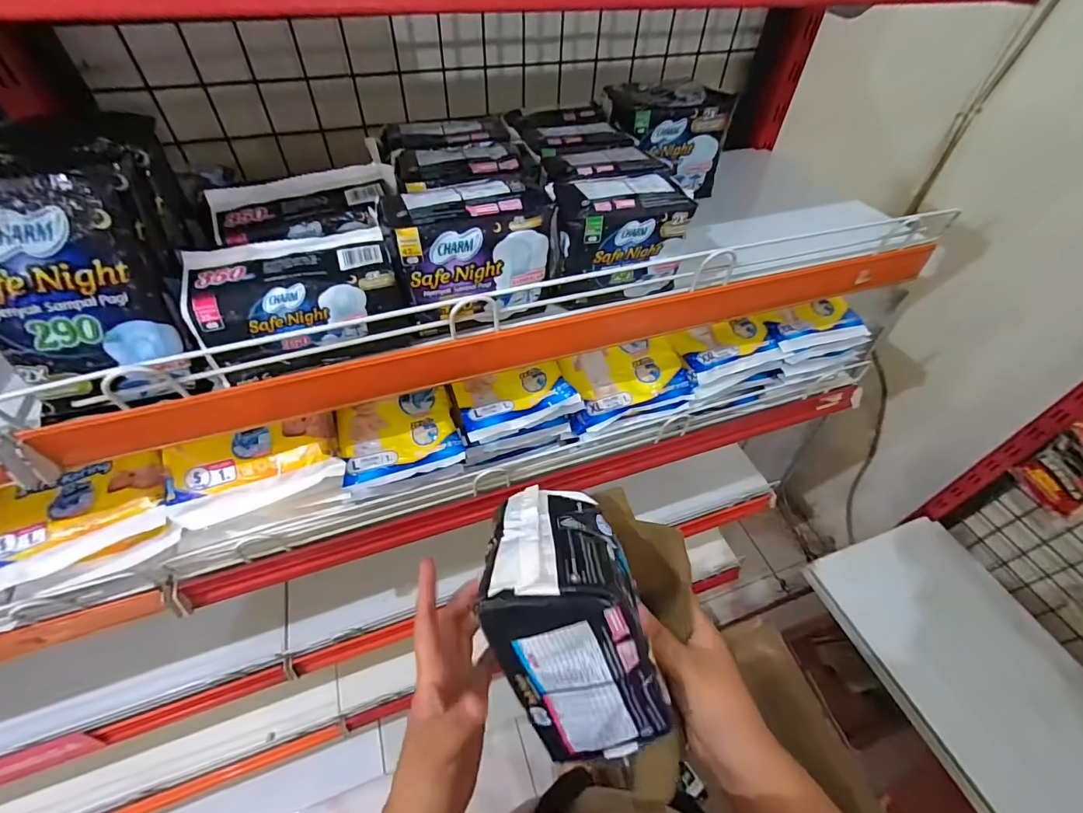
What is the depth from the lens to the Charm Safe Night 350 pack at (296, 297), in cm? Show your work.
Edges: (186, 322), (403, 292)
Real span across the view ≈ 17.0 cm
Apparent span = sqrt((403 - 186)^2 + (322 - 292)^2) = 219 px
Focal length ≈ 460 px
Distance = focal length * real span / apparent span = 460 * 17.0 / 219 = 35.7 cm
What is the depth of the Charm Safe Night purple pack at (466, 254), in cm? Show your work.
Edges: (378, 211), (554, 211)
Real span across the view ≈ 14.4 cm
Apparent span = 554 - 378 = 176 px
Distance = focal length * real span / apparent span = 460 * 14.4 / 176 = 37.6 cm
